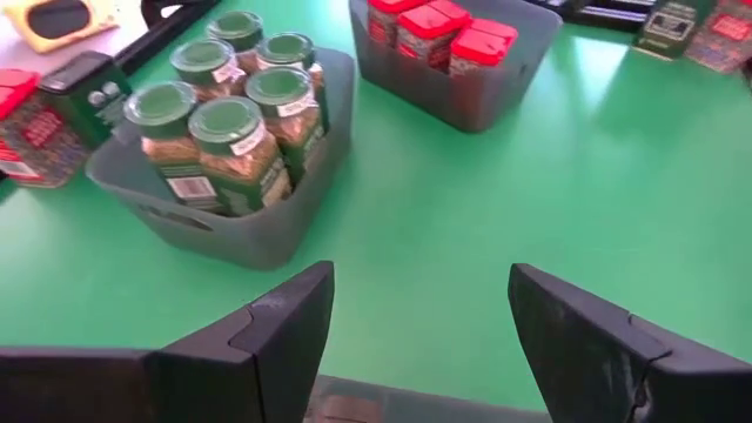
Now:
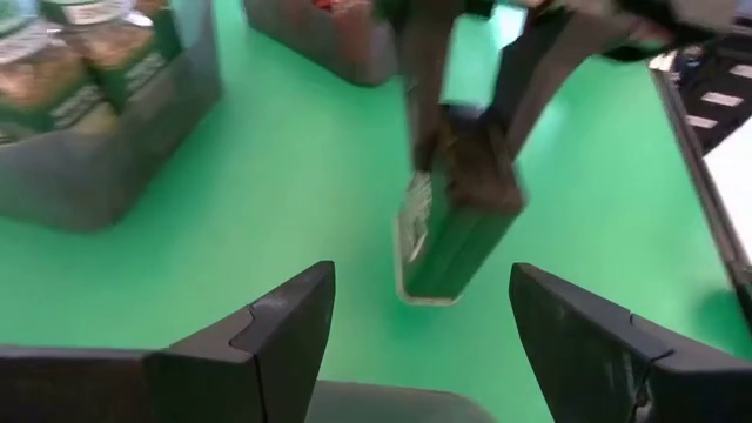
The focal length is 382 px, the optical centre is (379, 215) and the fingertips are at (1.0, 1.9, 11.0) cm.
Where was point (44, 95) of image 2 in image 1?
[258, 172]
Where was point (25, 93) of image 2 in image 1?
[248, 172]
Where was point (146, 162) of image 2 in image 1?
[307, 213]
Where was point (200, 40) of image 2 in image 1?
[344, 108]
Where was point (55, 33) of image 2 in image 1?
[265, 124]
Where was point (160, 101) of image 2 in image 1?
[319, 162]
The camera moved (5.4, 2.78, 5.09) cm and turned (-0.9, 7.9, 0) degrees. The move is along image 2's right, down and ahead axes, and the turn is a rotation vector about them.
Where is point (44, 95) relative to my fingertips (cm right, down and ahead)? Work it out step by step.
In image 1: (258, 172)
Lens distortion: small
Without the rotation = (258, 172) rotated by (0.9, -7.9, 0) degrees = (197, 163)
Parallax in x = 197 - 44 = 153 px
Pixels from centre = 197 - 379 = -182 px
Depth = (focal length × move right - pixels from centre × move ahead) / parallax = (382 × 5.4 - (-182) × 5.09) / 153 = (2062.8 - (-926.38)) / 153 = 2989.18 / 153 = 19.5 cm
Right of the camera ≈ -17.4 cm
Down from the camera ≈ -6.2 cm
Offset = (right, down, depth) - fingertips = (-17.4, -6.2, 19.5) - (1.0, 1.9, 11.0) = (-18.4, -8.1, 8.5) cm
Is that point where the fingertips would close? no
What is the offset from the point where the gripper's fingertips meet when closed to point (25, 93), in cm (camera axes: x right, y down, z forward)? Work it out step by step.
In image 1: (248, 172)
Lens distortion: small
Without the rotation = (248, 172) rotated by (0.9, -7.9, 0) degrees = (185, 163)
Parallax in x = 185 - 25 = 160 px
Pixels from centre = 185 - 379 = -194 px
Depth = (focal length × move right - pixels from centre × move ahead) / parallax = (382 × 5.4 - (-194) × 5.09) / 160 = (2062.8 - (-987.46)) / 160 = 3050.26 / 160 = 19.1 cm
Right of the camera ≈ -17.9 cm
Down from the camera ≈ -6.2 cm
Offset = (right, down, depth) - fingertips = (-17.9, -6.2, 19.1) - (1.0, 1.9, 11.0) = (-18.9, -8.1, 8.1) cm
Is that point where the fingertips would close? no
